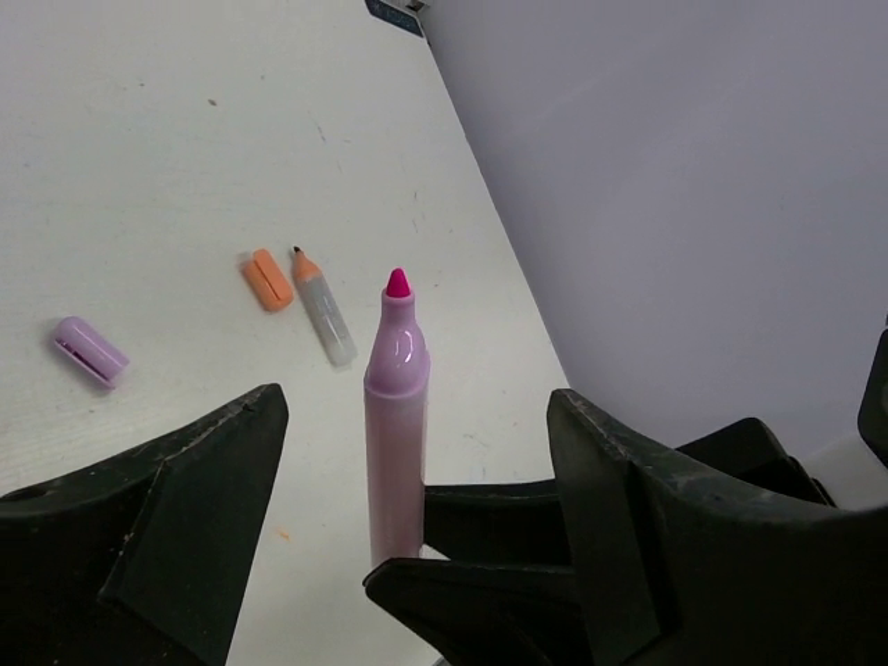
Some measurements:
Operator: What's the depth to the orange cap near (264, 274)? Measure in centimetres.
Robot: 40.3 centimetres
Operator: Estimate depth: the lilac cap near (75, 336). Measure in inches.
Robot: 11.6 inches
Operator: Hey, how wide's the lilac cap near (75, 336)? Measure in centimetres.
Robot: 2.0 centimetres
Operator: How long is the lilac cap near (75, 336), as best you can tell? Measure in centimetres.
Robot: 4.0 centimetres
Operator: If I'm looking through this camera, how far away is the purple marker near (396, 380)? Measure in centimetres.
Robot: 11.9 centimetres
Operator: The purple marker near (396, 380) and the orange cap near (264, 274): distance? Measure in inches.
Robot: 12.3 inches
